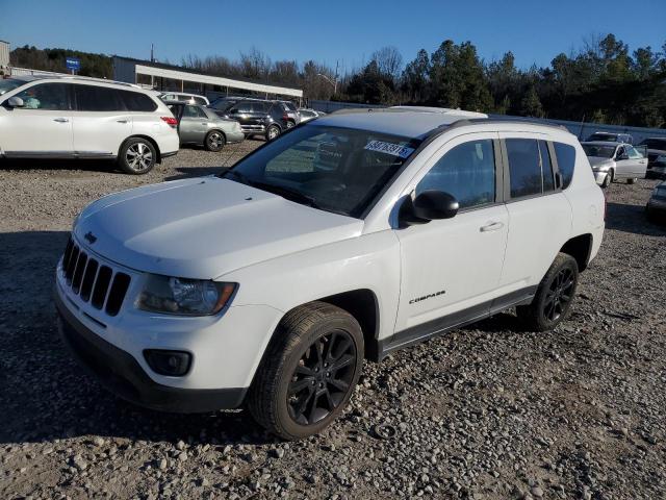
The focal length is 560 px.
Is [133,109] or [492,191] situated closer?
[492,191]

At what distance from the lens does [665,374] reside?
4.55 m

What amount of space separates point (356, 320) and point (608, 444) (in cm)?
177

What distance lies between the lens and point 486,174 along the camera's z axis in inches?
160

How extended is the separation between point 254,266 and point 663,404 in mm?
3235

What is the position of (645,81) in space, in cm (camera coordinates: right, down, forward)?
(3151, -1693, 5675)

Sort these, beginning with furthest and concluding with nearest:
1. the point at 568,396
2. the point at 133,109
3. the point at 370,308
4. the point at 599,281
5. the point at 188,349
the point at 133,109 > the point at 599,281 > the point at 568,396 > the point at 370,308 > the point at 188,349

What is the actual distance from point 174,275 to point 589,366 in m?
3.51

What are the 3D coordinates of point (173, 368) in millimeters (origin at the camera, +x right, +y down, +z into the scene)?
(-764, 565, 2693)

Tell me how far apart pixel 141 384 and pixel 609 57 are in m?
86.1

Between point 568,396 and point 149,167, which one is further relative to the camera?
point 149,167

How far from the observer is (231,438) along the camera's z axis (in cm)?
318

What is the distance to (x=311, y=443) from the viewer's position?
322 centimetres

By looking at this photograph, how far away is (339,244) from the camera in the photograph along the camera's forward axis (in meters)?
3.09

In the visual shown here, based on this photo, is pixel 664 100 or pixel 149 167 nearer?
pixel 149 167

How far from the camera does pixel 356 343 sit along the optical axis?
10.7 feet

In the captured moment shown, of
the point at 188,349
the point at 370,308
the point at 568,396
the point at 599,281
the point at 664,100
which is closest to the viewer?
the point at 188,349

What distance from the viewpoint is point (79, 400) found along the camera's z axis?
3359mm

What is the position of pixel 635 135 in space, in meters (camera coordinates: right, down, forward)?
(22.56, -8.50, 42.03)

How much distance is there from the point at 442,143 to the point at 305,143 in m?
1.15

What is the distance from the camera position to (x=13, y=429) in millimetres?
3051

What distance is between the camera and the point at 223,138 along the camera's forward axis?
1773 centimetres

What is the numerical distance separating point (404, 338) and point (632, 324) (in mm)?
3195
